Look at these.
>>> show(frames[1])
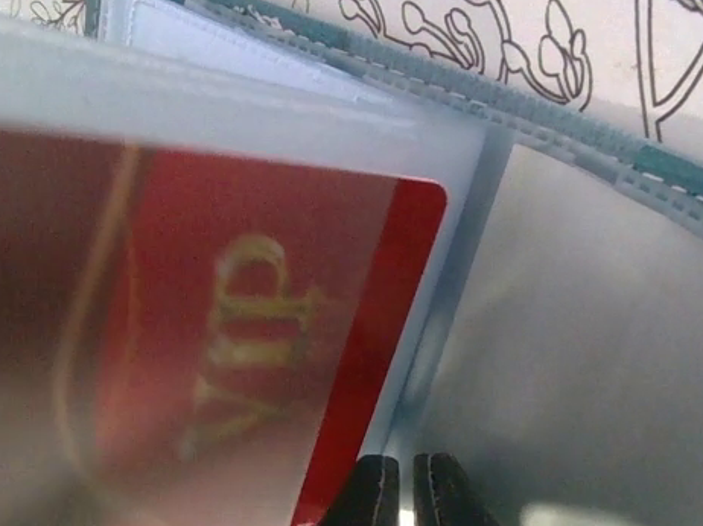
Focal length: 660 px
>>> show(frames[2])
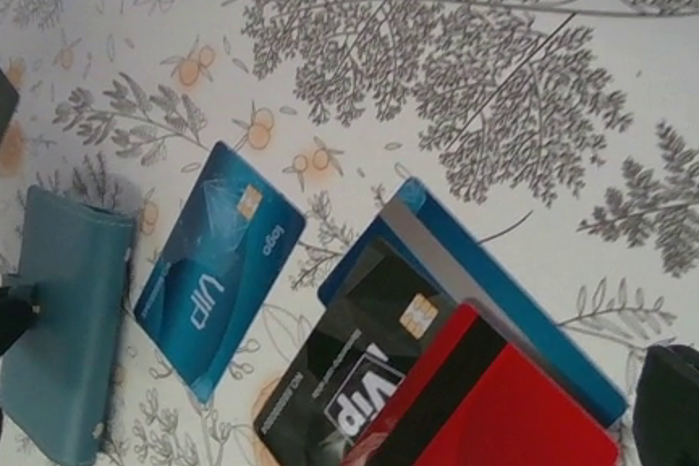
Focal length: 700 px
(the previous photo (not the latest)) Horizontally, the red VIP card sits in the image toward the left.
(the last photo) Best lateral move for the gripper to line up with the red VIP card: right.
